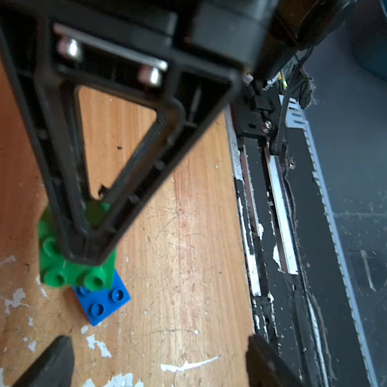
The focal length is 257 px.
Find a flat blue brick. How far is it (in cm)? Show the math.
Pixel: (105, 302)
Endpoints: (82, 308), (125, 286)
Span in pixels = sqrt((125 - 82)^2 + (308 - 286)^2) = 48 px
Actual span ≈ 3.3 cm
Distance = focal length * actual span / span in pixels = 257 * 3.3 / 48 = 17.7 cm
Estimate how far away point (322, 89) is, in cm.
37.7
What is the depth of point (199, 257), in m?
0.23
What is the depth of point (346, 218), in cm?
30.8
